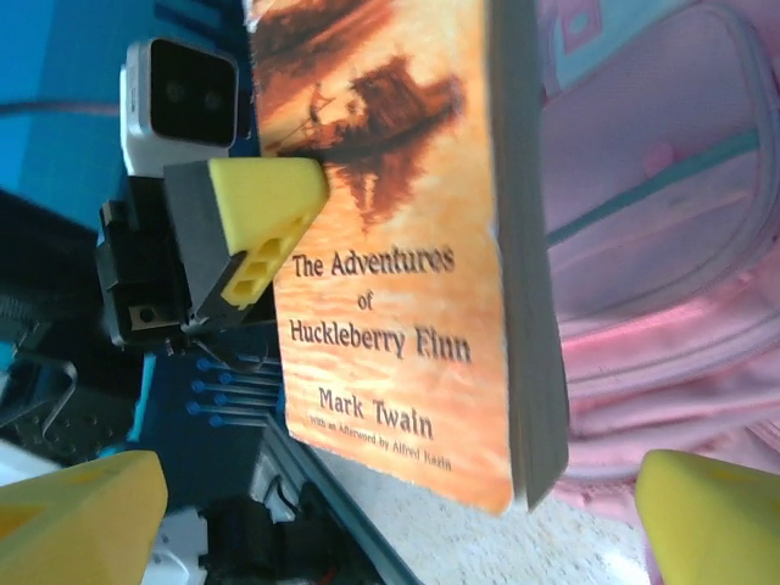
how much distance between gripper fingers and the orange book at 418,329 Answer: 50 mm.
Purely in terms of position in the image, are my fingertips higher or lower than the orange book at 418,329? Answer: Lower.
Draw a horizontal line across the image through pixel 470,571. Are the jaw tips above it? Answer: Yes.
